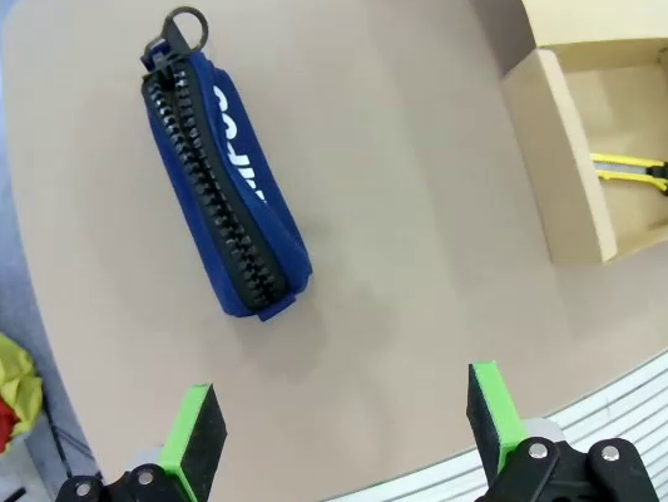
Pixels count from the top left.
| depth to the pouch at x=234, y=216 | 28.8 centimetres |
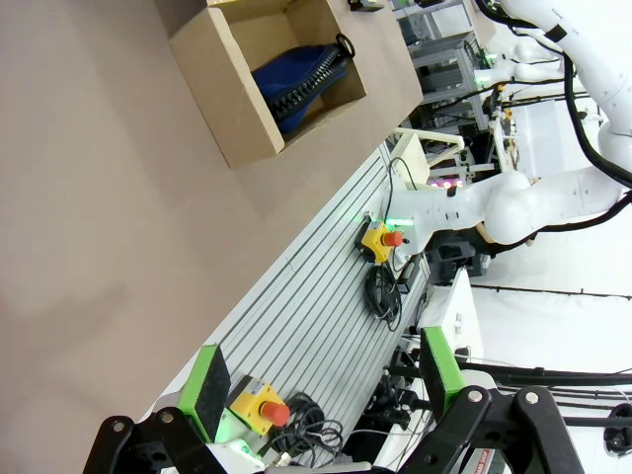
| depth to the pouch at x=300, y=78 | 39.0 centimetres |
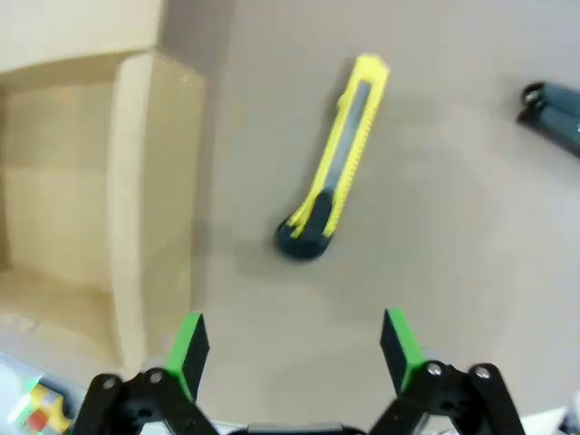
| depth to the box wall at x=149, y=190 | 15.8 centimetres |
